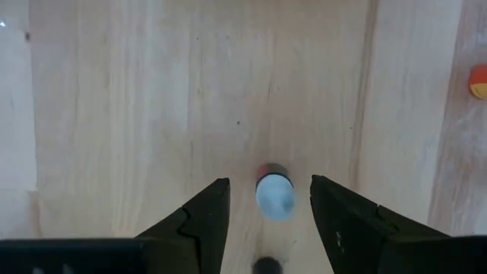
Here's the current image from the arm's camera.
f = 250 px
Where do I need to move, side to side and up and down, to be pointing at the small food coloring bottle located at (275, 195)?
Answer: right 3 mm, down 6 mm
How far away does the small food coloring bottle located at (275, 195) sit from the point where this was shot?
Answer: approx. 110 mm
